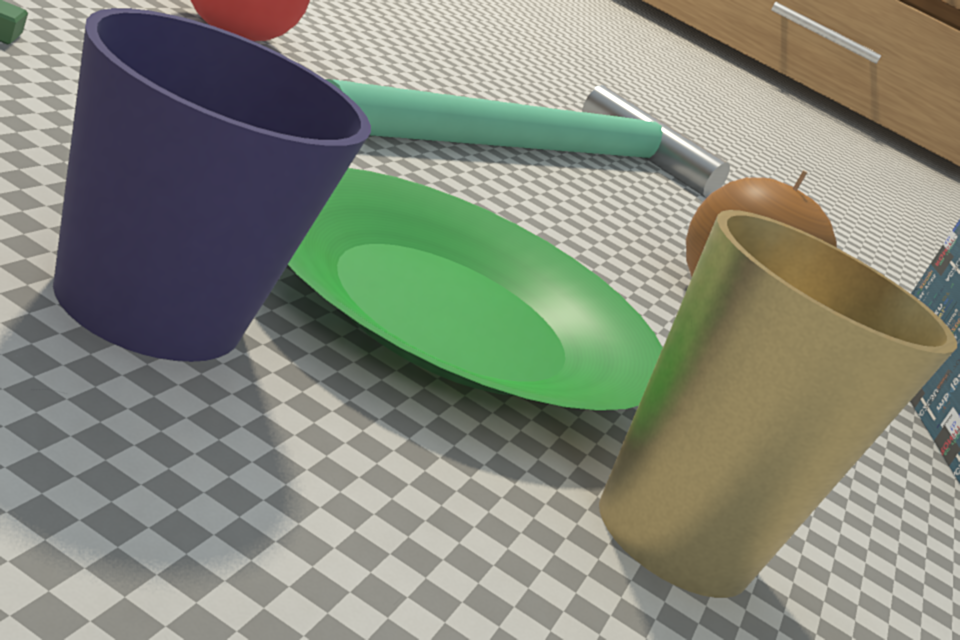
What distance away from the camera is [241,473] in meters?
0.30

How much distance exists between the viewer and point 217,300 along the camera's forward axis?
32.7 centimetres

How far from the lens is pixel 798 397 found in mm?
311

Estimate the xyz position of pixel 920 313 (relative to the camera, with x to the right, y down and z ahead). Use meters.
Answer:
(0.128, -0.002, 0.347)

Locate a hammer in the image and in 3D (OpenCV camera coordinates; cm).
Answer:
[541, 128], at (3.5, -11.0, 68.2)

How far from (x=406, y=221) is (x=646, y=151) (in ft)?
1.13

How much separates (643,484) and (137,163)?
6.50 inches

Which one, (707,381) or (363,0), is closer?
(707,381)

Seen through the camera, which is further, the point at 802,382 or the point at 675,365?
the point at 675,365

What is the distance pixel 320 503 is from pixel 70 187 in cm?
10.9

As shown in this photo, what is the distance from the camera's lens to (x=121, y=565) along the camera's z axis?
25.6 cm

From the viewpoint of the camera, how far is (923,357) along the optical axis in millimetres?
307

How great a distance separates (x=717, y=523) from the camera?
333mm

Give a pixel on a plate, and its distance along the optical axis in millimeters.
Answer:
[474,296], 460 millimeters

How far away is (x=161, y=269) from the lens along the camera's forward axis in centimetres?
31.6

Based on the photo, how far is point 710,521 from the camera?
13.14 inches

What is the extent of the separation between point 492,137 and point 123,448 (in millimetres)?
395

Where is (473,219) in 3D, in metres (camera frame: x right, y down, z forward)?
(-0.003, -0.042, 0.502)

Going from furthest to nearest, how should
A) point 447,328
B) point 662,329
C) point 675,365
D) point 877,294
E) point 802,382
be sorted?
1. point 662,329
2. point 447,328
3. point 877,294
4. point 675,365
5. point 802,382
